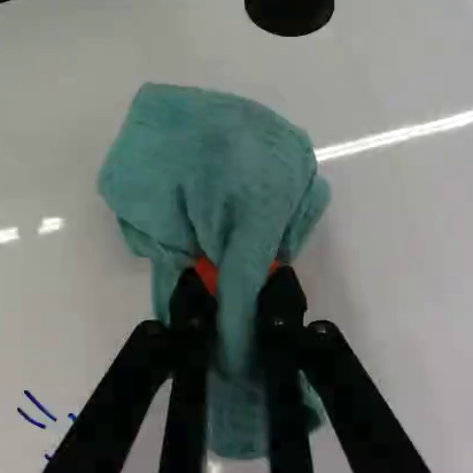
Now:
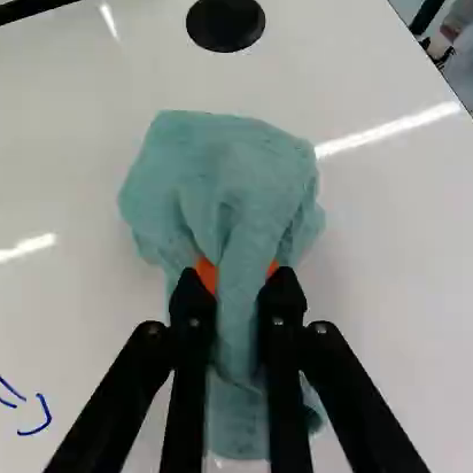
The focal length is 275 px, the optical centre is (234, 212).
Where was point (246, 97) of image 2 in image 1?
[313, 88]
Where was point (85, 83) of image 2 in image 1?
[131, 61]
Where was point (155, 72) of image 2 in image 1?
[210, 55]
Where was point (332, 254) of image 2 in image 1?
[409, 276]
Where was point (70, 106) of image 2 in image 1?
[114, 86]
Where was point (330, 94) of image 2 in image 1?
[408, 92]
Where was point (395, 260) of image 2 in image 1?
out of view
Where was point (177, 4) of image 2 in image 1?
out of view
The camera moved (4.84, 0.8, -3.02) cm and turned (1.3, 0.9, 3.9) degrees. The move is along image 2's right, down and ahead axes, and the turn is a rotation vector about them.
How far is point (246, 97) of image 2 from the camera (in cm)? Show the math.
Match in image 1: (313, 88)
Lens distortion: small
Corrected for the turn = (313, 88) rotated by (-1.3, -0.9, -3.9) degrees = (299, 91)
Disparity in x = 299 − 246 = 53 px
Pixels from centre = 299 − 234 = 65 px
Depth = (focal length × move right − pixels from centre × move ahead) / disparity = (275 × 4.84 − 65 × (-3.02)) / 53 = (1331 − (-196.3)) / 53 = 1527.3 / 53 = 28.8 cm
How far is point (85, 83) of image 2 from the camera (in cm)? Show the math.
Match in image 1: (131, 61)
Lens distortion: small
Corrected for the turn = (131, 61) rotated by (-1.3, -0.9, -3.9) degrees = (118, 76)
Disparity in x = 118 − 85 = 33 px
Pixels from centre = 118 − 234 = -116 px
Depth = (focal length × move right − pixels from centre × move ahead) / disparity = (275 × 4.84 − (-116) × (-3.02)) / 33 = (1331 − 350.32) / 33 = 980.68 / 33 = 29.7 cm
